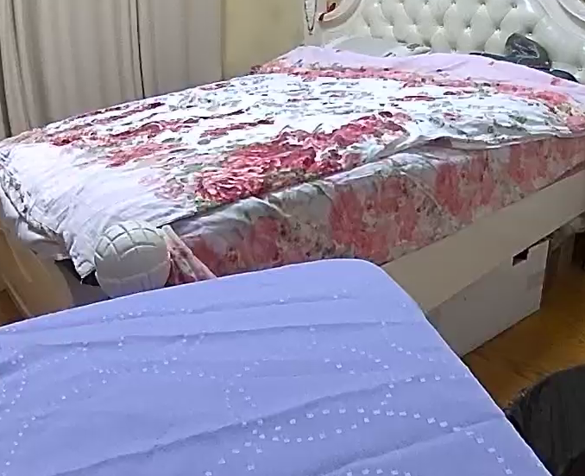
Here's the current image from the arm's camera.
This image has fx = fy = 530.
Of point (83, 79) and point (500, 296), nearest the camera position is point (500, 296).
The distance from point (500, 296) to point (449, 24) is 4.9 ft.
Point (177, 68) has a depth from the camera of 10.1 ft.
